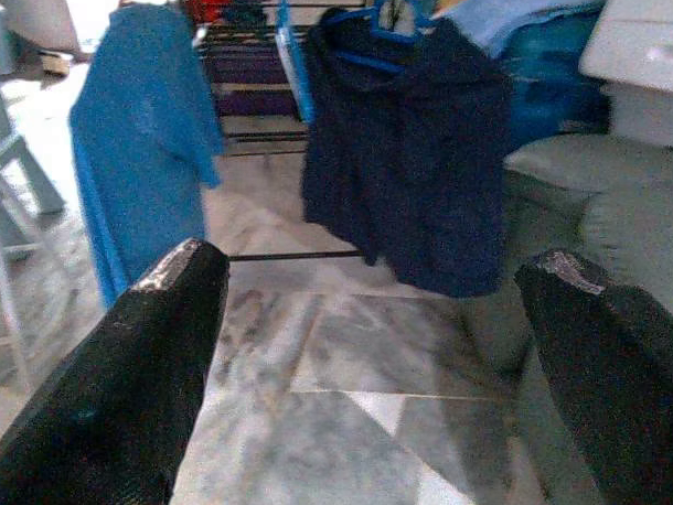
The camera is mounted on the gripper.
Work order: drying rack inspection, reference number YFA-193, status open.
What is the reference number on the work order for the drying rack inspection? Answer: The reference number is YFA-193.
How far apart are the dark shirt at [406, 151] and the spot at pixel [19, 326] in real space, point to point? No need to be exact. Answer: About 78 centimetres.
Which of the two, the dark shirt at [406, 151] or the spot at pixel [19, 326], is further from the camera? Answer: The spot at pixel [19, 326].
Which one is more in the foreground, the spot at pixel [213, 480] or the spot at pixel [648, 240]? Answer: The spot at pixel [648, 240].
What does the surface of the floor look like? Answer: Marble-like tiles in grey and white
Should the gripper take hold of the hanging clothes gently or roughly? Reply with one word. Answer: Gently
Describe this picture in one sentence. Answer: Blue and dark clothes hang on a drying rack over a tiled floor, with a pale padded seat on the right and two dark gripper fingers in front.
